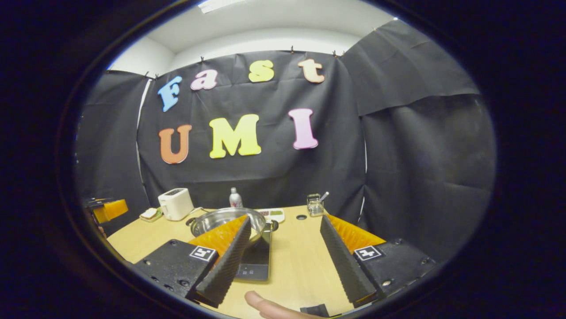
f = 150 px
What's the depth to the spot at pixel column 235, row 86?
About 91.1 centimetres
Give the range difference of the spot at pixel column 180, row 155 relative to the spot at pixel column 398, row 174.
About 23.6 centimetres
Distance, the spot at pixel column 235, row 86 to the spot at pixel column 398, row 174?
About 130.4 centimetres
What is the depth value of the spot at pixel column 255, row 144?
About 93.5 centimetres
Guess how far the spot at pixel column 180, row 92 is from the lens.
About 84.7 centimetres
Tell me the distance from the viewpoint to the spot at pixel column 376, row 184.
About 80.3 centimetres
Based on this photo, what's the distance between the spot at pixel column 255, row 144 and the spot at pixel column 180, row 92?
About 92.1 centimetres
Compute the depth of the spot at pixel column 232, row 95 in camera coordinates.
About 91.1 centimetres
